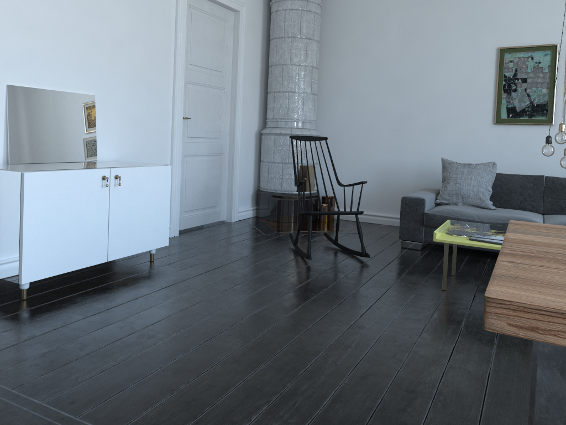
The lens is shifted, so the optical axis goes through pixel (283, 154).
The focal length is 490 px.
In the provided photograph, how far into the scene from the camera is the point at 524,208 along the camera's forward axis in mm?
4680

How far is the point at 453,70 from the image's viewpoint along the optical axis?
5.39 meters

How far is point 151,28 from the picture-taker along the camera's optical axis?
421 centimetres

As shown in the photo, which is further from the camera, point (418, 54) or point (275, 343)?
point (418, 54)

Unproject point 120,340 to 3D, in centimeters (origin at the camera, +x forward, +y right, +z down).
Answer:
(228, -76, 87)

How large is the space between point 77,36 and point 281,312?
244cm

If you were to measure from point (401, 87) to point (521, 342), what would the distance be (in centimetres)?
364

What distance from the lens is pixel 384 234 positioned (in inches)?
203

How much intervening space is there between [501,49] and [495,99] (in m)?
0.53

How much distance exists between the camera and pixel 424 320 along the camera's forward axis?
2704 mm

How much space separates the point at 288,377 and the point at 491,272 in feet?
7.87

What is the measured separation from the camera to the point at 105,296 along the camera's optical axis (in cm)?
286

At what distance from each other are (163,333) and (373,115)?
13.3ft

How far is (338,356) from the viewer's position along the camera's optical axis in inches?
87.0

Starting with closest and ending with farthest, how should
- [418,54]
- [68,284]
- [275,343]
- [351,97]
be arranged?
[275,343]
[68,284]
[418,54]
[351,97]

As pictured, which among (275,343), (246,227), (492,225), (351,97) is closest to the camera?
(275,343)

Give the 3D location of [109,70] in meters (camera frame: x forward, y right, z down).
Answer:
(3.83, -1.36, -0.66)

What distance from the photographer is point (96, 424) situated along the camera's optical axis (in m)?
1.62

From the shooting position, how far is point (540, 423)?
3.44 feet

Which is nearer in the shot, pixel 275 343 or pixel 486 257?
pixel 275 343

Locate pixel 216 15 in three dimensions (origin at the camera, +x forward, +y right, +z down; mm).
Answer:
(5136, -703, -1467)

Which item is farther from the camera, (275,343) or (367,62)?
(367,62)

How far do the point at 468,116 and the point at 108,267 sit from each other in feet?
13.0
